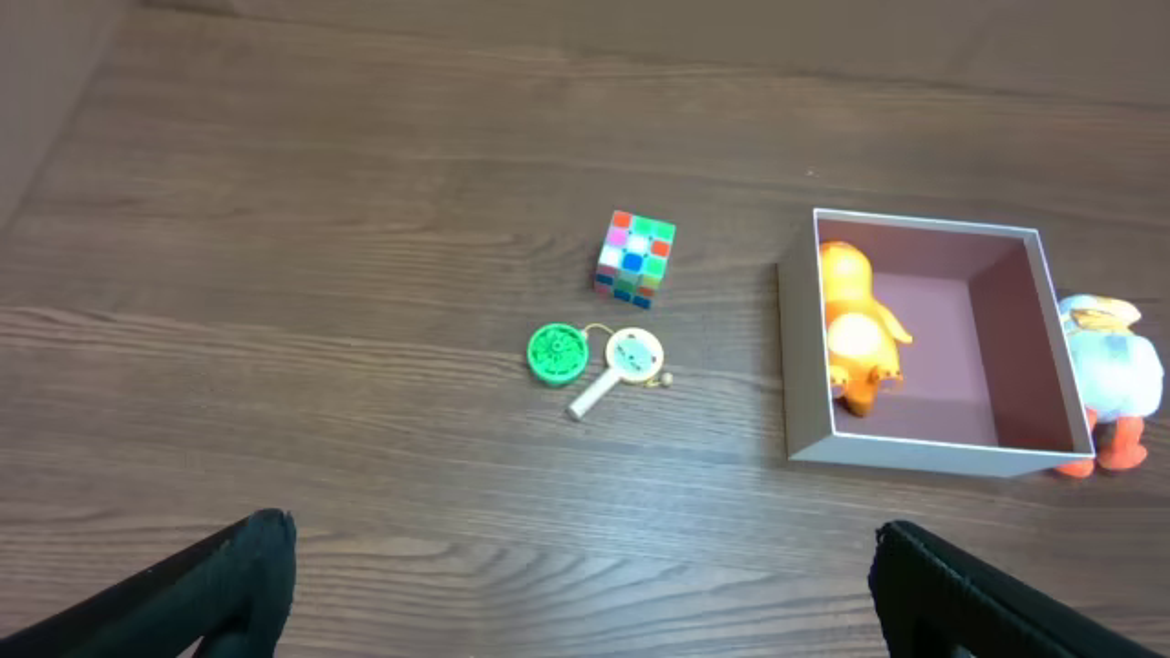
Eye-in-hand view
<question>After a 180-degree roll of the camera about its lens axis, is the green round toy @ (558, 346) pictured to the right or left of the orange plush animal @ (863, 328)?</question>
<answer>right</answer>
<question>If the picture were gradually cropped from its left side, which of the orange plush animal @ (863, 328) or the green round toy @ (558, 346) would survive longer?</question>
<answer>the orange plush animal</answer>
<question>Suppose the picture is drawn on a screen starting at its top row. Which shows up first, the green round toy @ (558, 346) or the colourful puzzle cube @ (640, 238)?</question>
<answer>the colourful puzzle cube</answer>
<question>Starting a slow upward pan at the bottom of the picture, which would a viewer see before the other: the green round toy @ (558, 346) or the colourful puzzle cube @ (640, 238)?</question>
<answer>the green round toy</answer>
